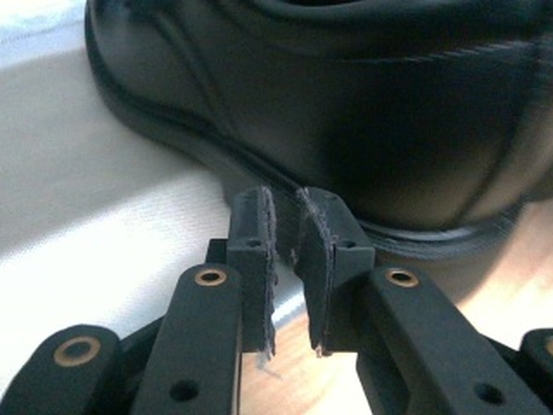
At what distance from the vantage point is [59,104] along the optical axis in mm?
196

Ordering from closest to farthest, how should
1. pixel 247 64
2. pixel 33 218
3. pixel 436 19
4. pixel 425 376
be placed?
pixel 425 376 < pixel 436 19 < pixel 247 64 < pixel 33 218

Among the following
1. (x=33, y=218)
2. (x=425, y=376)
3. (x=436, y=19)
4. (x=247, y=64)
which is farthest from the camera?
(x=33, y=218)

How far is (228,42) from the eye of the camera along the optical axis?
109 millimetres

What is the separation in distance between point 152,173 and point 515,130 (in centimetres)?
14.0

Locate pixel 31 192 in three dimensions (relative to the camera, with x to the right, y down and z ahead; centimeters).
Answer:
(-10.9, -0.7, 15.9)

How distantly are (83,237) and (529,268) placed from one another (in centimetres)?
18.4

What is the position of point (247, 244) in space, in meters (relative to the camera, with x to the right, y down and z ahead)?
(-0.006, 0.008, 0.080)

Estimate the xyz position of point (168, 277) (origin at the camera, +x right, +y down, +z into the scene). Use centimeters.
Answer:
(-4.1, 2.7, 14.1)

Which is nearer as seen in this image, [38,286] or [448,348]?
[448,348]

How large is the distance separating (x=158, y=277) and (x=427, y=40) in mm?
115

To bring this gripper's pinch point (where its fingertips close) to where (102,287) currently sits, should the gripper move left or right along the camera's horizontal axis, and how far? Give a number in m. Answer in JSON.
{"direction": "left", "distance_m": 0.066}

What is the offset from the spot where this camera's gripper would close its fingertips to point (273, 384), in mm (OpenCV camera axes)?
(-2, 50, 8)

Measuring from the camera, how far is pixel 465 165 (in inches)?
3.65

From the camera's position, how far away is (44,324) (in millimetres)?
125

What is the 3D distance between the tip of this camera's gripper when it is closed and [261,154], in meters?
0.02

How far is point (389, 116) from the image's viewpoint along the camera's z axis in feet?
0.30

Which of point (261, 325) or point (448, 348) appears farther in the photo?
point (261, 325)

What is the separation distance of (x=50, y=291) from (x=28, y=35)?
19.5 centimetres

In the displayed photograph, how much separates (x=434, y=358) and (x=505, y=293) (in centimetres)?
11.9

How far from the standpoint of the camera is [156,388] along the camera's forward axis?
1.87 inches

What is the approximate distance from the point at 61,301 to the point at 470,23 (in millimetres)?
147

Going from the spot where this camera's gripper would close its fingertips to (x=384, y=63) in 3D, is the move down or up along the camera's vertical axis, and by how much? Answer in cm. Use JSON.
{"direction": "up", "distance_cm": 3.9}

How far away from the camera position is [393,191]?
0.343ft

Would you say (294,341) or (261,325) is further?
(294,341)

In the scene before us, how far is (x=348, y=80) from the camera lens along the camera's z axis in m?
0.09

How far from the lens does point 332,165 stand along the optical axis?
100mm
